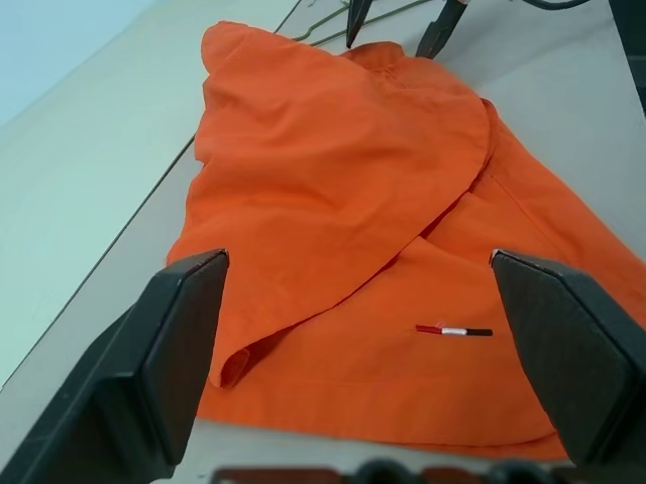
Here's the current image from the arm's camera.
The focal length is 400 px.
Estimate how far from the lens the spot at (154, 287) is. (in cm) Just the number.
7.4
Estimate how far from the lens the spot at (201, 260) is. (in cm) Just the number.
9.0
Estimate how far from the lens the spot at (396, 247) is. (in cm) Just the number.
22.8
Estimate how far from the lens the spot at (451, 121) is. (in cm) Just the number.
27.2
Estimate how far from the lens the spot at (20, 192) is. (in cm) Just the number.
43.6
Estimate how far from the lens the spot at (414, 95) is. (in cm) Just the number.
30.6
